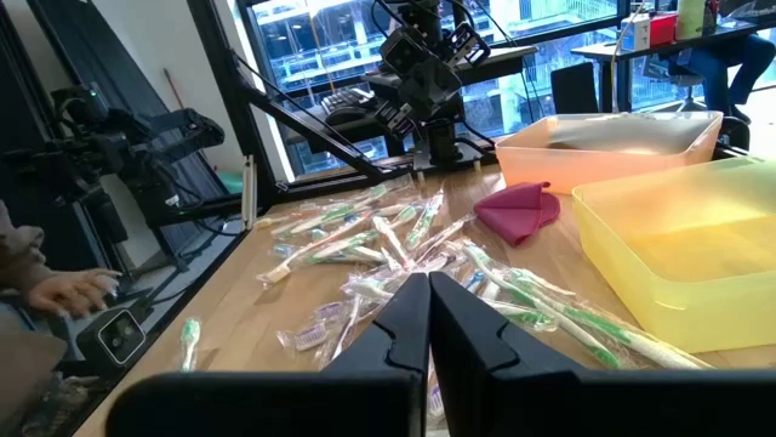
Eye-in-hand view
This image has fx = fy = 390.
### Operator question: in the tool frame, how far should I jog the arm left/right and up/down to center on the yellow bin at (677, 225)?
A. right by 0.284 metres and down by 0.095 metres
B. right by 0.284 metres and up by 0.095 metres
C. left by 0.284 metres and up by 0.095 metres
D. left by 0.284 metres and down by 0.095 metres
A. right by 0.284 metres and down by 0.095 metres

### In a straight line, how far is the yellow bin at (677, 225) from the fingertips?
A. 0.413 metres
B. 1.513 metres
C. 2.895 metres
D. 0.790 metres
A. 0.413 metres

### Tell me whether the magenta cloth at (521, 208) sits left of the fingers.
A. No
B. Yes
A. No

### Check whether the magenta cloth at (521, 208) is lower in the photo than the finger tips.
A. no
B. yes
A. no

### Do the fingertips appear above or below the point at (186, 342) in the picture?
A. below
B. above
B. above

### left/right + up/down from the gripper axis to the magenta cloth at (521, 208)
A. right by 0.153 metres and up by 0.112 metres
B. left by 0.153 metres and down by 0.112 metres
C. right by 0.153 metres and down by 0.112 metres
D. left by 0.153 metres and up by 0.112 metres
C. right by 0.153 metres and down by 0.112 metres

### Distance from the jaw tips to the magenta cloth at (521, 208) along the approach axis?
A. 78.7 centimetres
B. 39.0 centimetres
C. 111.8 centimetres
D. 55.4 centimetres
B. 39.0 centimetres

